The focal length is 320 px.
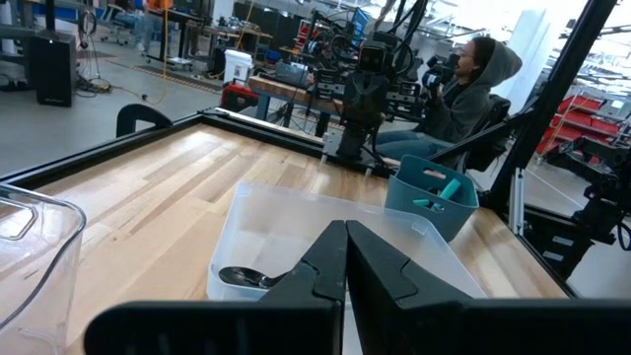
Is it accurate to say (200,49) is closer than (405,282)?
No

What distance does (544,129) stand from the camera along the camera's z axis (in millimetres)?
668

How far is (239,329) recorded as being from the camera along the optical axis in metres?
0.035

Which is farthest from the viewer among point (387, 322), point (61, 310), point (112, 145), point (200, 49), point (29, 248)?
point (200, 49)

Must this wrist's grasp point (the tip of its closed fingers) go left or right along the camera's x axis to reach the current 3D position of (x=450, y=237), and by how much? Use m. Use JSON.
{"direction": "right", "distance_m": 0.207}

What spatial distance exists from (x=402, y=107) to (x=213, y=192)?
37.8 cm

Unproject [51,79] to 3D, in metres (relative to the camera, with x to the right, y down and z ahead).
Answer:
(-2.390, -0.905, 2.839)

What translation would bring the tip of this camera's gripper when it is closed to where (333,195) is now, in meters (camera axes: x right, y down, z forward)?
(0.020, 0.010, 0.483)

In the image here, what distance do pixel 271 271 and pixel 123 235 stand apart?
6.57 inches

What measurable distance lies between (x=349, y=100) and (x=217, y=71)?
4642 millimetres

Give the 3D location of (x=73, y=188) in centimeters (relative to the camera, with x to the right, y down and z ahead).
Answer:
(-30.7, 1.1, 39.7)

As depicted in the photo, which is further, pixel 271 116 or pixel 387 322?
pixel 271 116

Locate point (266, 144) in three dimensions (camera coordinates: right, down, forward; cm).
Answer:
(-11.9, -8.3, 74.7)

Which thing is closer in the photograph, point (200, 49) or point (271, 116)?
point (271, 116)

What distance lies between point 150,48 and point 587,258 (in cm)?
552.9

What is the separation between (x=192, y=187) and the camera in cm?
48.0

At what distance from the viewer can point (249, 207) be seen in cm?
42.0

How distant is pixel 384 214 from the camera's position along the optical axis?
438 mm

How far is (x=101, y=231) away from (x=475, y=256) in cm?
52.5

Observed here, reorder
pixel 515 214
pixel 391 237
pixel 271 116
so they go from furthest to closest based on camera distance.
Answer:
pixel 271 116
pixel 515 214
pixel 391 237

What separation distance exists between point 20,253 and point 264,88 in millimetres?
1556

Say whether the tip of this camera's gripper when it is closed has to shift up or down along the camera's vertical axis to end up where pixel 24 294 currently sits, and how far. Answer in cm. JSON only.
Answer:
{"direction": "down", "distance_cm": 7.3}

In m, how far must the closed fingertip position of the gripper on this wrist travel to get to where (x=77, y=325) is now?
0.255

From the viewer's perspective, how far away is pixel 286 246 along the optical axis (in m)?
0.410

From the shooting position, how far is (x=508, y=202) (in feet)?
2.353

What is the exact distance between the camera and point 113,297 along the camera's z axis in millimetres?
274

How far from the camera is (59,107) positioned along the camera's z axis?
2.865 m
